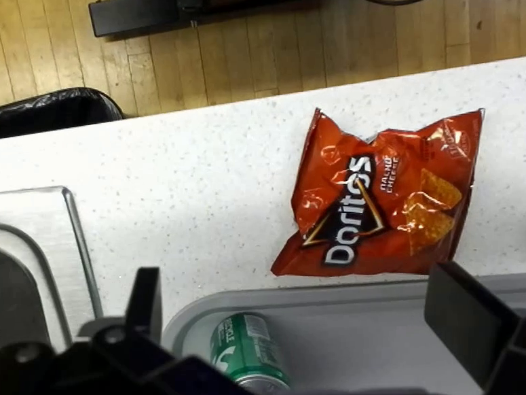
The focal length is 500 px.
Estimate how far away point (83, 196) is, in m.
0.396
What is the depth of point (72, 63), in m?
1.154
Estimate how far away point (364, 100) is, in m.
0.379
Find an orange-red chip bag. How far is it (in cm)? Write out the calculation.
Position in the image: (382, 190)
Endpoints: (293, 192), (470, 193)
Span in the image = sqrt((470 - 293)^2 + (193 - 192)^2) = 177 px
Actual span: about 12.6 cm
Distance = focal length * actual span / span in the image = 500 * 12.6 / 177 = 35.6 cm
